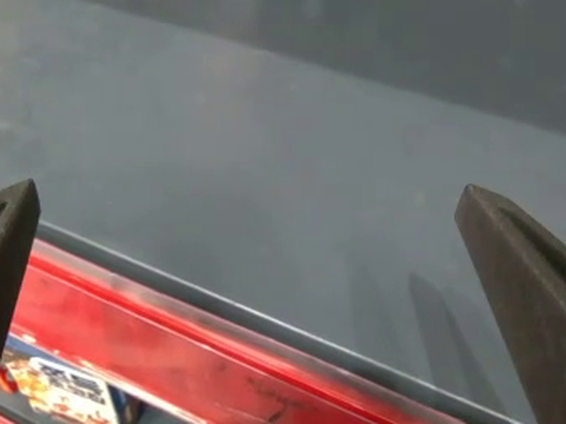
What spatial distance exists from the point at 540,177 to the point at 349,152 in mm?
76

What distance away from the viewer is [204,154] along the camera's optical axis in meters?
0.223

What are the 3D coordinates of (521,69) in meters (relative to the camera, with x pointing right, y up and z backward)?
(0.114, 0.069, -0.279)

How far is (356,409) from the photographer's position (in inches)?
6.56

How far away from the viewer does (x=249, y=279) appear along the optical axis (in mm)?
187

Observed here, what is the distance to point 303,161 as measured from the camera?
0.226m

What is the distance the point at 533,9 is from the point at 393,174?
16.0cm

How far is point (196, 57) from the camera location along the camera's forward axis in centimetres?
26.0

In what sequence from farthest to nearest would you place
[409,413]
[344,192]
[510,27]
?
[510,27] → [344,192] → [409,413]

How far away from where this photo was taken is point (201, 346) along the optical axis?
0.580 feet

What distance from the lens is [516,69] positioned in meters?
0.279

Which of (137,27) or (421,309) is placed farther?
(137,27)

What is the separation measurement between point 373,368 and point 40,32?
0.219 m

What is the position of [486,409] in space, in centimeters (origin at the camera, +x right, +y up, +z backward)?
(5.9, -5.8, -16.8)

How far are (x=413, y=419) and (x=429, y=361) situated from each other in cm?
2.0

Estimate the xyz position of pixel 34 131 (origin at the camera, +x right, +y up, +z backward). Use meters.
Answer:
(-0.105, 0.034, -0.219)

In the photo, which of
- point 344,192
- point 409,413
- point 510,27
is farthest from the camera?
point 510,27

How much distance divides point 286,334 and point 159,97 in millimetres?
125

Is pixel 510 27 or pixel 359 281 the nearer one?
pixel 359 281

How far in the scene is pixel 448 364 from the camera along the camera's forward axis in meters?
0.176

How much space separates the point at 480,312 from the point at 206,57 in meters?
0.165

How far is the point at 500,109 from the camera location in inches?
10.16
